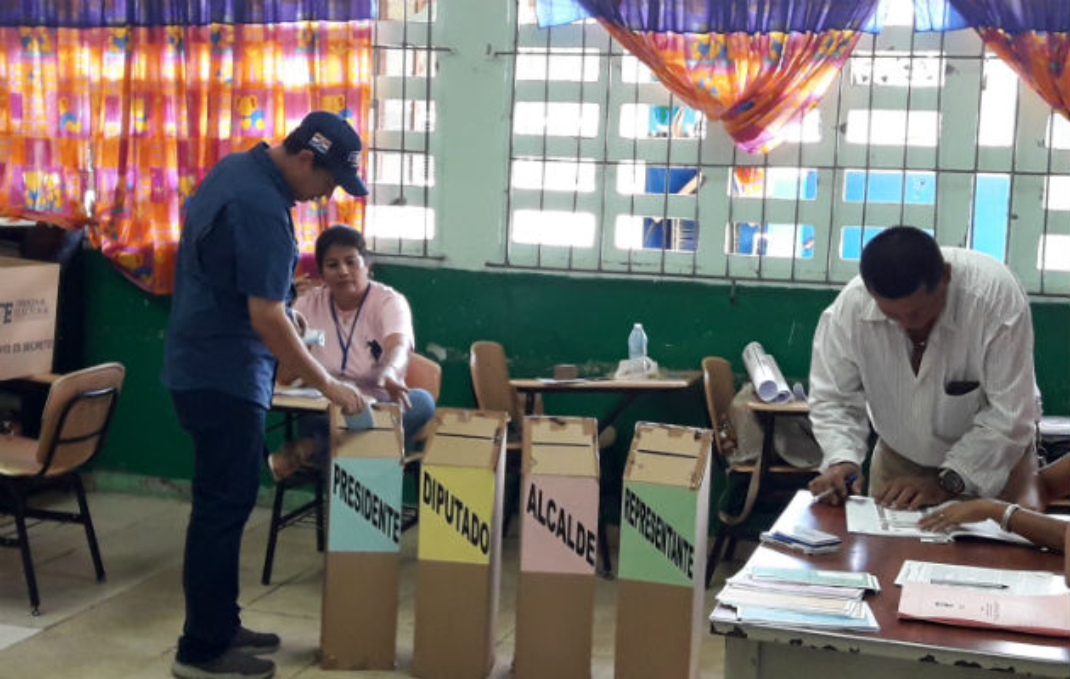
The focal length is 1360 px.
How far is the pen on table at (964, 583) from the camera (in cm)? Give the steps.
Endpoints: (930, 580), (1008, 586)
Real size ≈ 15.3 cm
Size in pixels = √((1008 − 930)² + (586 − 580)²) = 78 px
Depth = focal length × real size ÷ size in pixels = 1360 × 15.3 ÷ 78 = 266.8 cm
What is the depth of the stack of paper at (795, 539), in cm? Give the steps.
Endpoints: (759, 536), (839, 545)
Real size ≈ 17.4 cm
Size in pixels = √((839 − 759)² + (545 − 536)²) = 81 px
Depth = focal length × real size ÷ size in pixels = 1360 × 17.4 ÷ 81 = 292.1 cm
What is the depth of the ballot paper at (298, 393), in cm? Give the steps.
Endpoints: (275, 390), (321, 394)
Real size ≈ 18.1 cm
Size in pixels = √((321 − 275)² + (394 − 390)²) = 46 px
Depth = focal length × real size ÷ size in pixels = 1360 × 18.1 ÷ 46 = 535.1 cm
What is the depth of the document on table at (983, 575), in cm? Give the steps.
Endpoints: (898, 572), (1064, 583)
Real size ≈ 33.1 cm
Size in pixels = √((1064 − 898)² + (583 − 572)²) = 166 px
Depth = focal length × real size ÷ size in pixels = 1360 × 33.1 ÷ 166 = 271.2 cm
